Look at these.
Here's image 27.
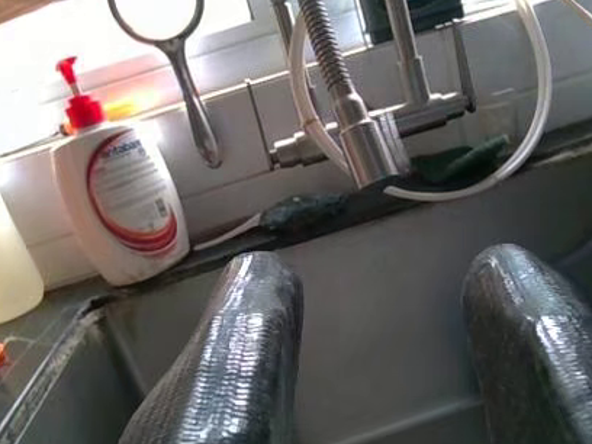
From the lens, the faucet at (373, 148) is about 0.286 metres away.
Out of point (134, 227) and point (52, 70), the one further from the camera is point (52, 70).
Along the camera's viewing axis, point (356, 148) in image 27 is 0.288 metres out.
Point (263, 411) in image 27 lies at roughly 0.062 metres from the camera.
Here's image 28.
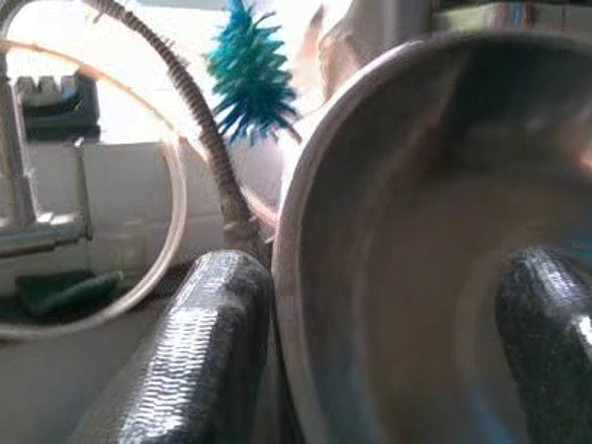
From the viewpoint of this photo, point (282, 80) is 0.384 metres away.
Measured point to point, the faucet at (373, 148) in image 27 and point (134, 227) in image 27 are 0.268 metres apart.
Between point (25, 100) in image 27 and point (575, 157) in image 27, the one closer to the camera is point (575, 157) in image 27.
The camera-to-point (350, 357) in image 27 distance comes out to 0.519 metres.
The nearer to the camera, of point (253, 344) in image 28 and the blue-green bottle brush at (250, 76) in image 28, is point (253, 344) in image 28.
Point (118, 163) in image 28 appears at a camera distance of 0.491 metres.
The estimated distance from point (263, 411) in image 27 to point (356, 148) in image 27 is 0.235 metres.
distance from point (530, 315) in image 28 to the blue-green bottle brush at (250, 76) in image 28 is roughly 0.321 metres
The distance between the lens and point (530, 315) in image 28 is 0.083 metres.
